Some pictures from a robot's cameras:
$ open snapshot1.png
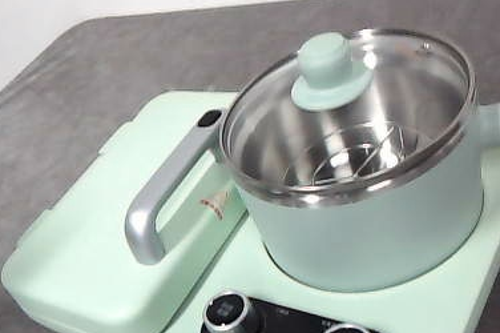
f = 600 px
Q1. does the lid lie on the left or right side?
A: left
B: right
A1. B: right

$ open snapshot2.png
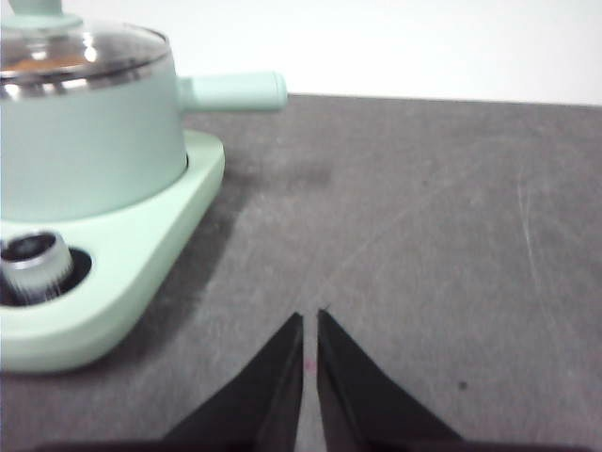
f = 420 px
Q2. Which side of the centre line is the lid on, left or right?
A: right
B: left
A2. B: left

